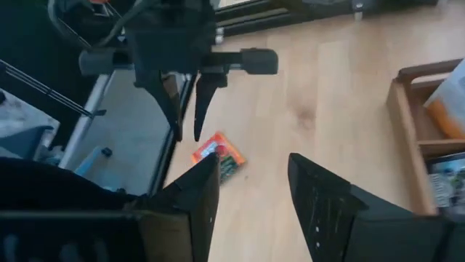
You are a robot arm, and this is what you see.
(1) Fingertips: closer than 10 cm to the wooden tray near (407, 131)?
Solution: No.
